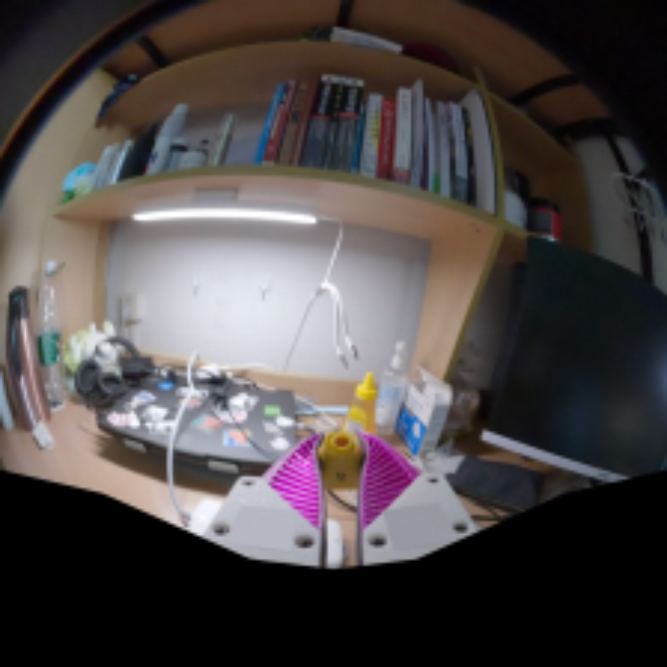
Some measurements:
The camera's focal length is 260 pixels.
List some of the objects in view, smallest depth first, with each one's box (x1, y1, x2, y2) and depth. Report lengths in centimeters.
1. book: [462, 89, 497, 214], 31.3 cm
2. book: [331, 77, 363, 173], 32.4 cm
3. book: [447, 101, 467, 202], 32.6 cm
4. book: [301, 74, 339, 167], 32.9 cm
5. book: [393, 86, 411, 185], 33.1 cm
6. book: [435, 101, 453, 197], 34.0 cm
7. book: [378, 98, 396, 179], 34.8 cm
8. book: [360, 92, 384, 179], 35.0 cm
9. black laptop with stickers: [98, 378, 295, 473], 37.5 cm
10. yellow squeeze bottle: [342, 372, 378, 435], 46.4 cm

